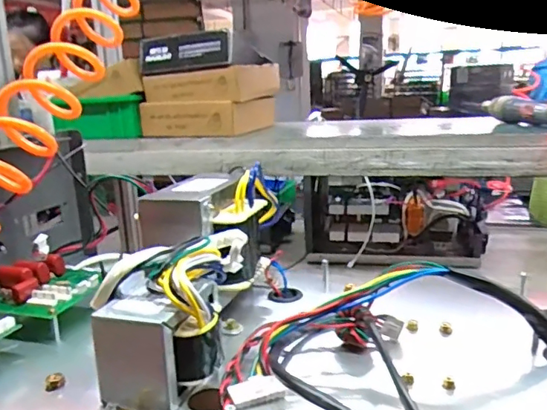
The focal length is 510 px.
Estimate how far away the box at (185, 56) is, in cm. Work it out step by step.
Edge pixels: (139, 58), (231, 46)
Real size ≈ 14.4 cm
Size in pixels = √((231 − 139)² + (58 − 46)²) = 93 px
Distance = focal length × real size ÷ size in pixels = 510 × 14.4 ÷ 93 = 79.0 cm
